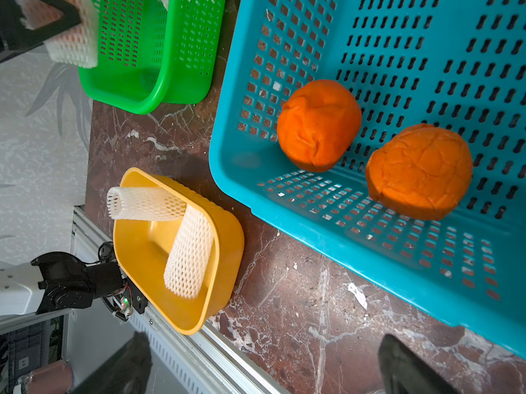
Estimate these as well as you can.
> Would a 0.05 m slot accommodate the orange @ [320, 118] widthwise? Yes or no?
no
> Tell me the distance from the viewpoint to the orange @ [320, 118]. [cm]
Looks like 18.9 cm.
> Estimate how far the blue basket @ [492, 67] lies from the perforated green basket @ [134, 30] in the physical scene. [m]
About 0.512 m apart.
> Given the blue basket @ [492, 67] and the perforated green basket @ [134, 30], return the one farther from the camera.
It would be the perforated green basket.
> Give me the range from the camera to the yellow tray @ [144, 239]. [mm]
442 mm.
